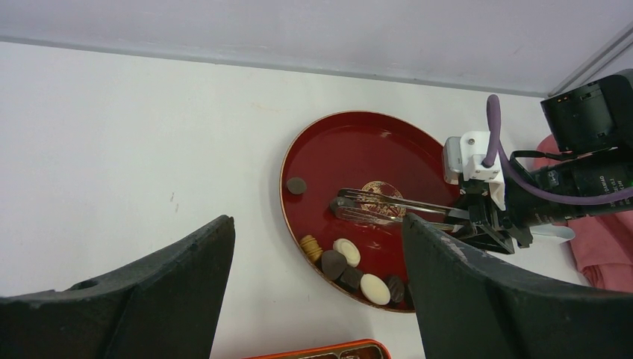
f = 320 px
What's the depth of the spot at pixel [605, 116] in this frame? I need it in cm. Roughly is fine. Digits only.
27

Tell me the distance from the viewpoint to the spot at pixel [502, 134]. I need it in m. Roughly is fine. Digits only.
0.62

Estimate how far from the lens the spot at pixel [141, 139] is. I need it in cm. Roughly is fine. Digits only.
41

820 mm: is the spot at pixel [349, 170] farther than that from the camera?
no

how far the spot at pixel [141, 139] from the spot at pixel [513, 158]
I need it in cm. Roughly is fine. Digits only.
44

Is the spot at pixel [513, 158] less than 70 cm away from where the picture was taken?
yes

